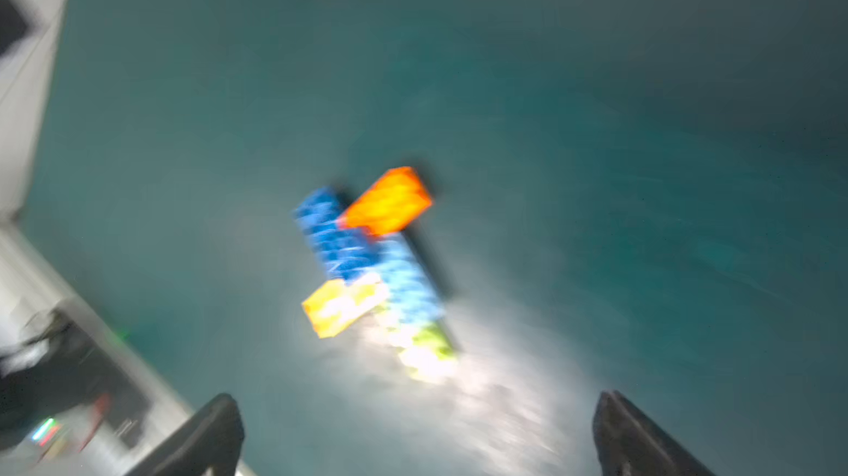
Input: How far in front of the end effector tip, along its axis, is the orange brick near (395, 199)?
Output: 19.0 cm
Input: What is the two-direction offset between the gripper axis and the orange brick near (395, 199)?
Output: left 0.7 cm / down 2.8 cm
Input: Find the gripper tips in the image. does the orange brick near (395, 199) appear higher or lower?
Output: higher
